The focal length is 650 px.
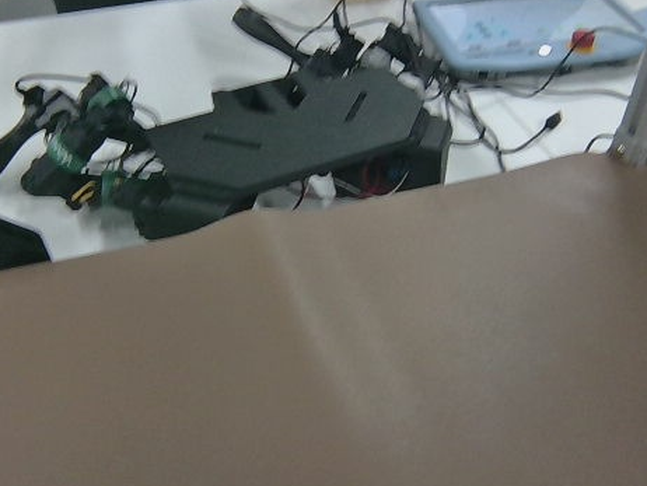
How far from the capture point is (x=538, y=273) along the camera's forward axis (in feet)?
1.490

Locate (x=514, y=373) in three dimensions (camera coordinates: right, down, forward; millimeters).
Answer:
(115, 78, 394)

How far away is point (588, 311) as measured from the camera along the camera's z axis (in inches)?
16.93

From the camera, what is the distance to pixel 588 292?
442 millimetres

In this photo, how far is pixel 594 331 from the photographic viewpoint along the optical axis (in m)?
0.419

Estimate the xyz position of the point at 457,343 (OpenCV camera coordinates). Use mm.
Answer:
(83, 63, 407)

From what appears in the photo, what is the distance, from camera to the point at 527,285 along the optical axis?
1.442 ft

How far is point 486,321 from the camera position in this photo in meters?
0.419

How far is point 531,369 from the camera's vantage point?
0.395 metres

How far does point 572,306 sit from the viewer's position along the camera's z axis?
43.4 cm

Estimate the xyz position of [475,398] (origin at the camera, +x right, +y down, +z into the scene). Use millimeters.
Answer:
(89, 91, 382)

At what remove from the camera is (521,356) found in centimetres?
40.1
